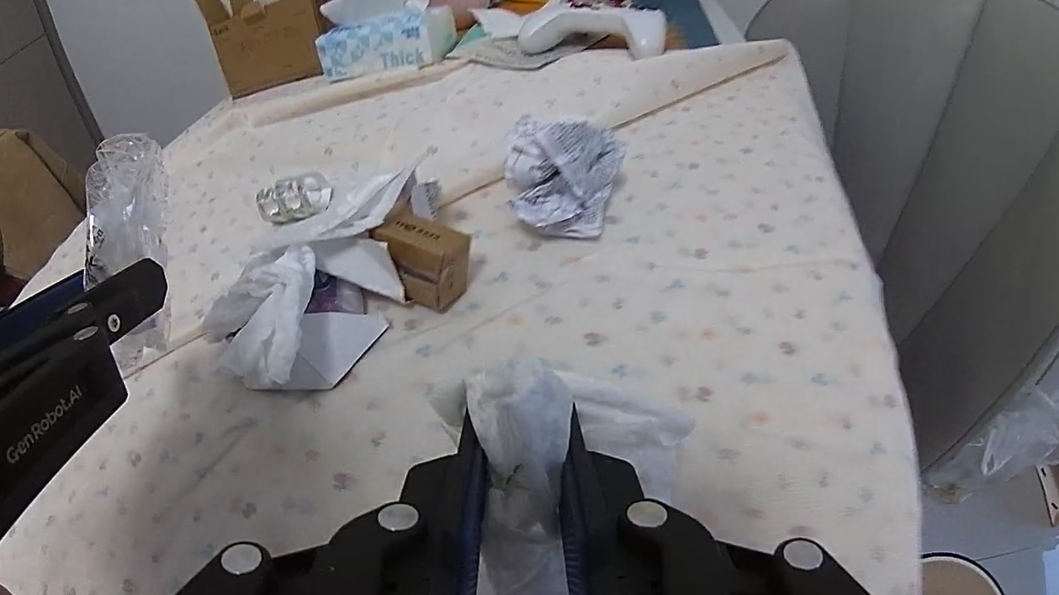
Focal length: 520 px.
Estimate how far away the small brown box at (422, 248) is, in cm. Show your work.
Actual size ~ 3.8 cm
Edge pixels: (405, 295), (432, 222)
Size in the image = sqrt((432 - 405)**2 + (295 - 222)**2) = 78 px
Distance = focal length * actual size / size in the image = 520 * 3.8 / 78 = 25.3 cm
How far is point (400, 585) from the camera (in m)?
0.065
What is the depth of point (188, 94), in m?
1.185
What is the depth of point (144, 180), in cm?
14.4
